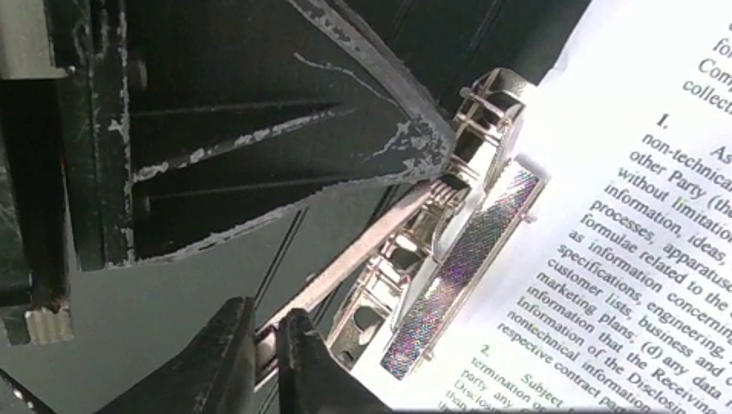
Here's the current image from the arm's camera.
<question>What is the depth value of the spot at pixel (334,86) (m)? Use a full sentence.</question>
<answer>The spot at pixel (334,86) sits 0.124 meters from the camera.</answer>
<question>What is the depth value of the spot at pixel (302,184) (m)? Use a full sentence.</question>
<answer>The spot at pixel (302,184) sits 0.141 meters from the camera.</answer>
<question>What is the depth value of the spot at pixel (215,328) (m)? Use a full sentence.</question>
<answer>The spot at pixel (215,328) sits 0.119 meters from the camera.</answer>
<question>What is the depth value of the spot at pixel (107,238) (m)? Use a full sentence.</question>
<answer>The spot at pixel (107,238) sits 0.110 meters from the camera.</answer>
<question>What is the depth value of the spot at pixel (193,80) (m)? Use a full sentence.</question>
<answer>The spot at pixel (193,80) sits 0.109 meters from the camera.</answer>
